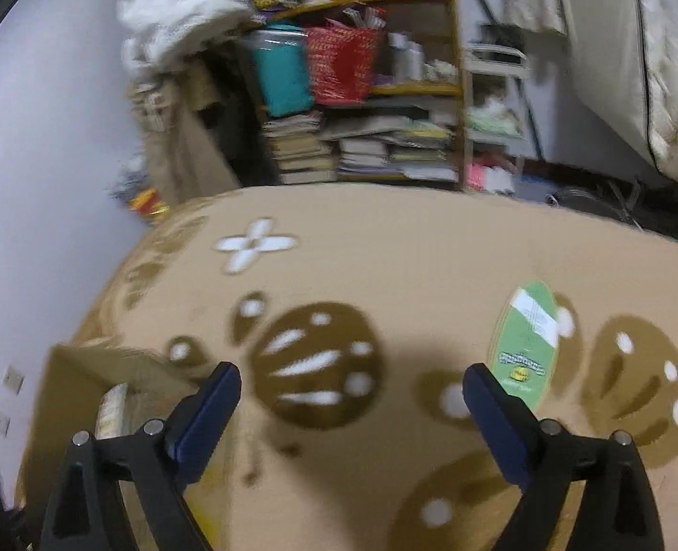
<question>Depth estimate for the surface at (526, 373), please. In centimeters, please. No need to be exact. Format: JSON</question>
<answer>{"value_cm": 18}</answer>
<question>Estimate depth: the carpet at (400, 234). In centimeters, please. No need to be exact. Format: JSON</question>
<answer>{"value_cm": 31}</answer>
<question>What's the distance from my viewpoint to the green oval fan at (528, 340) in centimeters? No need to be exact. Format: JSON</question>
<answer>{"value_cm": 19}</answer>
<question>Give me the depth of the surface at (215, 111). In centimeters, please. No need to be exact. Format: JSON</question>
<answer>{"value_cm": 91}</answer>
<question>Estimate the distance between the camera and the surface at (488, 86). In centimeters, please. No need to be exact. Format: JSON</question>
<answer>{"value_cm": 75}</answer>
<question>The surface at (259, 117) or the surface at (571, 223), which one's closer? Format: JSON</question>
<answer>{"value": "surface at (571, 223)"}</answer>
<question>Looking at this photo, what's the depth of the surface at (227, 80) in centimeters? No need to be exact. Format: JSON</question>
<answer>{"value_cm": 88}</answer>
